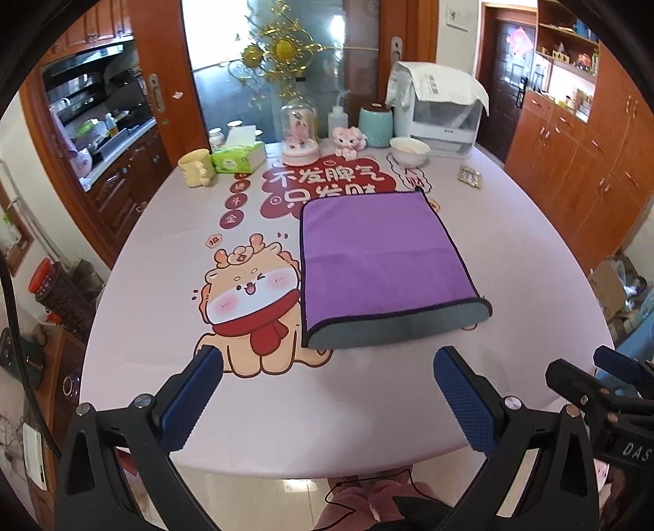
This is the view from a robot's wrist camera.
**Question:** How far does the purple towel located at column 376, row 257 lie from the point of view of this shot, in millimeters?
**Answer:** About 426 mm

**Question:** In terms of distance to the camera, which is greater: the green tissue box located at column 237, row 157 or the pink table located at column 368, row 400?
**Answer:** The green tissue box

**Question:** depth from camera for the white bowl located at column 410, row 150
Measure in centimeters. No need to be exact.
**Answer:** About 62 cm

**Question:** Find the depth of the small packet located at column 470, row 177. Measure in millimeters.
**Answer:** About 606 mm

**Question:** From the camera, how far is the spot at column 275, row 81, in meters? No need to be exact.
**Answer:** About 0.62 m

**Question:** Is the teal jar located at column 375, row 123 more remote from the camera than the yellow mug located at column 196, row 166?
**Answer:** Yep

